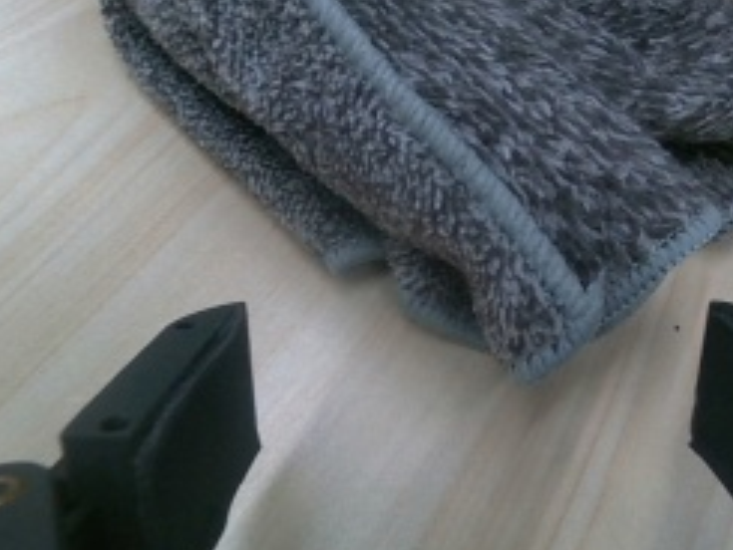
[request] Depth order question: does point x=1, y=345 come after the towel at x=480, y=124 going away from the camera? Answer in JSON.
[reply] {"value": true}
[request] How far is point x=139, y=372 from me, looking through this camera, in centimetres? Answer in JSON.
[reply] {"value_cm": 8.0}
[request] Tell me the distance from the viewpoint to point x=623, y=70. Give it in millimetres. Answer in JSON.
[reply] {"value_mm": 143}
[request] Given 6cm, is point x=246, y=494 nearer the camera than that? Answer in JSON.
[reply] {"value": false}
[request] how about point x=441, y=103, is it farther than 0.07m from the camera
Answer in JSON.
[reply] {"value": true}
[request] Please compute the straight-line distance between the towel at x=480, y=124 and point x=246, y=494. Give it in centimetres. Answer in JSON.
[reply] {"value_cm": 8.2}
